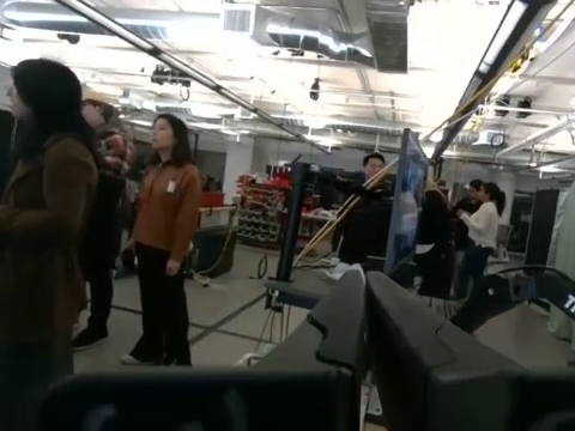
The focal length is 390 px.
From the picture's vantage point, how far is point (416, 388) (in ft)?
0.200

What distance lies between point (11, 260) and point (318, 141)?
4080 mm

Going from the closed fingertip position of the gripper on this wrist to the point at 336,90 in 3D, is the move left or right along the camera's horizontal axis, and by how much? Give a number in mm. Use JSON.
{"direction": "right", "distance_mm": 589}

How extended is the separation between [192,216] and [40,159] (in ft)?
2.927

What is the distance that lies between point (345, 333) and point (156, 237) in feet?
7.116

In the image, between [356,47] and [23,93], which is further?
[356,47]

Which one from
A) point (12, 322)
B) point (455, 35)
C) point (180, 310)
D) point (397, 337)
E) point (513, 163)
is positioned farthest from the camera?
point (513, 163)

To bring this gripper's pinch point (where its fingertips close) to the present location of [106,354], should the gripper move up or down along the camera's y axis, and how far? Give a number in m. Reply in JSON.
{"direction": "down", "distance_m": 0.858}

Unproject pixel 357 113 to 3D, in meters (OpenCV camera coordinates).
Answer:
(0.885, -1.282, 4.803)

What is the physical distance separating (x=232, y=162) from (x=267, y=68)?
1.224 metres

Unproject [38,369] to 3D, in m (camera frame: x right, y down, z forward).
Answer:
(-0.736, 0.460, 1.229)

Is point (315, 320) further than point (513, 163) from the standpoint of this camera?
No

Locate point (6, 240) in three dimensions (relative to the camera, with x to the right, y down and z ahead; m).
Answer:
(-0.782, 0.069, 1.167)

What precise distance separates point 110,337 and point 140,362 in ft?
1.543

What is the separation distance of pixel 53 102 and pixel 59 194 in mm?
319

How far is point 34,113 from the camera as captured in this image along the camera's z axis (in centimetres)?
128.8

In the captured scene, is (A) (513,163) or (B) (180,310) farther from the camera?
(A) (513,163)

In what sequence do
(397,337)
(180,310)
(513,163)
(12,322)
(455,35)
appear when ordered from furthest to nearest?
(513,163) > (455,35) > (180,310) > (12,322) > (397,337)

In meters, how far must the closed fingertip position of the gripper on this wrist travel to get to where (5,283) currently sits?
1.352

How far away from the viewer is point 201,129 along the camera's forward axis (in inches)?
197.61

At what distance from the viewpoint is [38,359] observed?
1.225 metres

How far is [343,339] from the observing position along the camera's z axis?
0.215ft

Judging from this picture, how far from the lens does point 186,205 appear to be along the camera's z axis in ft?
6.812

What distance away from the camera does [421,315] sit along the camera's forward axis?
2.89 inches

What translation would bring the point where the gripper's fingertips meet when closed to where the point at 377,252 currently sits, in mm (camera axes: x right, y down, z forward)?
(319, 117, 1320)

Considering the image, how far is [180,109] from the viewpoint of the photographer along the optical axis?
196.09 inches

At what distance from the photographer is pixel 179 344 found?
2.253 metres
